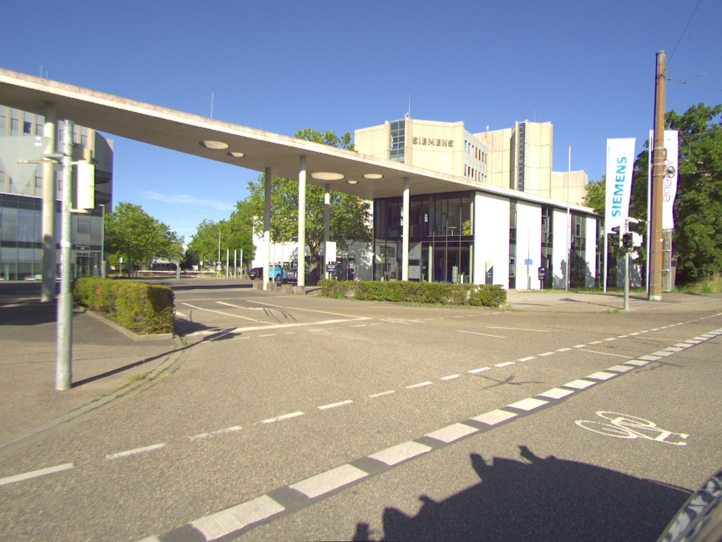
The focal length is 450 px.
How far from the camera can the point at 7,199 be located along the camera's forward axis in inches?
1629

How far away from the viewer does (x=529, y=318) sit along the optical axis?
13.8 metres

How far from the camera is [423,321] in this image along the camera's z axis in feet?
42.4

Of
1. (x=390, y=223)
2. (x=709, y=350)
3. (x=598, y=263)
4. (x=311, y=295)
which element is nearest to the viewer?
(x=709, y=350)

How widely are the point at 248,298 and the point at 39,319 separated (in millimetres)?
9860

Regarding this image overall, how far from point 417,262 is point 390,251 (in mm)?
4322

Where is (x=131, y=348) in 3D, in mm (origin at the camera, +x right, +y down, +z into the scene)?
(-4339, 1405, 8399)

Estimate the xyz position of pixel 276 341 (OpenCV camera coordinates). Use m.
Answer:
(-1.78, 1.42, 9.41)

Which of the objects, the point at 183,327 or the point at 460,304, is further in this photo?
the point at 460,304

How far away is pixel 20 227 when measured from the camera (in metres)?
42.3

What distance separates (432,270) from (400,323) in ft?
86.4

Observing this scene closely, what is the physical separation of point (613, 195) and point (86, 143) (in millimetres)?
31255

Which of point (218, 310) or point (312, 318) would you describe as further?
point (218, 310)

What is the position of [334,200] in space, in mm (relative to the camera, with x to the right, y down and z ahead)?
(-2459, -6251, 41093)

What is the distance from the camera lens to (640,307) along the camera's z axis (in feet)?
55.6

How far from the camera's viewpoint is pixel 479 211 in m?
35.5

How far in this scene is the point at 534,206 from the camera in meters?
41.0

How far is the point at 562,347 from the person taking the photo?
28.3ft

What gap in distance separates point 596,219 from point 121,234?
5657cm

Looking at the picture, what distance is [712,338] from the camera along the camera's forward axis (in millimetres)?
9669

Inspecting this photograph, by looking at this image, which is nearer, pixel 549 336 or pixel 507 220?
pixel 549 336

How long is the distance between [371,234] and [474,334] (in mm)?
34469

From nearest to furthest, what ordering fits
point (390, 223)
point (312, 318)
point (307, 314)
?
point (312, 318), point (307, 314), point (390, 223)
